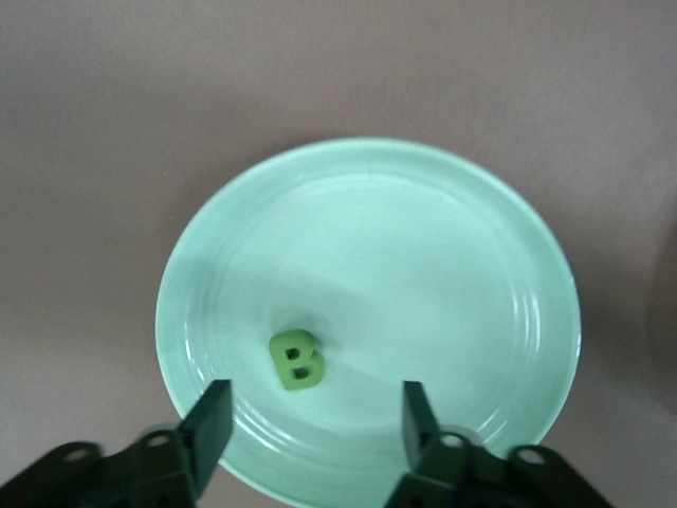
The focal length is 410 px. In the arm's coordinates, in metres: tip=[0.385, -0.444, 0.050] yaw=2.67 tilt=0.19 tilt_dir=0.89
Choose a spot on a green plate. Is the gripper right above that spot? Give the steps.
Green plate: pixel (386, 248)
Spot straight below the gripper: (326, 348)
Error right in the picture ≈ 0.031 m
Error up in the picture ≈ 0.055 m
Picture right, in the arm's axes = (cos(yaw), sin(yaw)) = (cos(2.67), sin(2.67)) = (-0.891, 0.454)
Picture up, in the arm's axes = (-sin(yaw), cos(yaw)) = (-0.454, -0.891)
Move = error right × picture right + error up × picture up = 0.031 × (-0.891, 0.454) + 0.055 × (-0.454, -0.891) = (-0.053, -0.035) m
Goal = tip + move = (0.385, -0.444) + (-0.053, -0.035) = (0.332, -0.479) m
Distance to move = √((-0.053)² + (-0.035)²) = 0.064 m
Lined up (within 0.02 m)? 0.064 ≥ 0.02, so no
